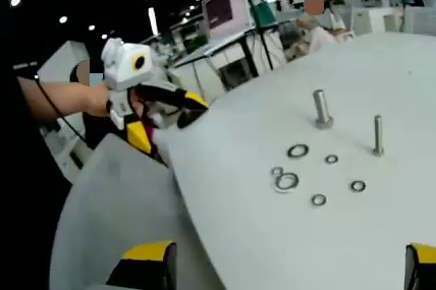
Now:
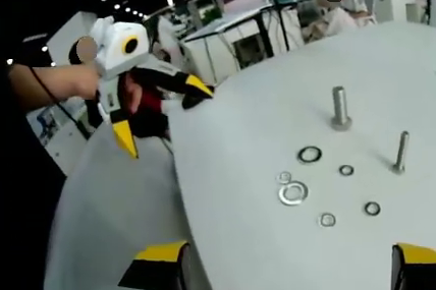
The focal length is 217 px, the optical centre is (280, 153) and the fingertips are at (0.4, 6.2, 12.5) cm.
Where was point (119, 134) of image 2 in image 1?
[134, 132]
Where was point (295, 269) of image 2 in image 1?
[293, 244]
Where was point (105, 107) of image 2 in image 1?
[118, 112]
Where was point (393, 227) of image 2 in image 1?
[379, 201]
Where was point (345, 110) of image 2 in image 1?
[326, 110]
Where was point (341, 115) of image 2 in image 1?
[323, 114]
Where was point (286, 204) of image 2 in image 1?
[280, 192]
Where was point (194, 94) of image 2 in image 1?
[191, 107]
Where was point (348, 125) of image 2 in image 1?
[331, 124]
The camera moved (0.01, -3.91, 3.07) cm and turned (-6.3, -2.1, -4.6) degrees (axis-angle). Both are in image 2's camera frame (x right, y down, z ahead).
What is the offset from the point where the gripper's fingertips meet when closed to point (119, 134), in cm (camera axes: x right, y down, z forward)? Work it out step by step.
Same point in image 1: (134, 132)
Lens distortion: too large to triangulate
Estimated depth ~ 17.6 cm
Right of the camera ~ -16.4 cm
Down from the camera ~ -1.9 cm
Offset = (right, down, depth) - fingertips = (-16.4, -1.9, 17.6) - (0.4, 6.2, 12.5) = (-16.8, -8.1, 5.1) cm
If I closed now, would that point be between the fingertips? no
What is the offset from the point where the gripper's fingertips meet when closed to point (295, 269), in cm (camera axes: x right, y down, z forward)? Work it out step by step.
Same point in image 1: (293, 244)
Lens distortion: too large to triangulate
Estimated depth ~ 18.7 cm
Right of the camera ~ 1.5 cm
Down from the camera ~ 11.1 cm
Offset = (right, down, depth) - fingertips = (1.5, 11.1, 18.7) - (0.4, 6.2, 12.5) = (1.1, 4.9, 6.2) cm
If I closed now, would that point be between the fingertips? no
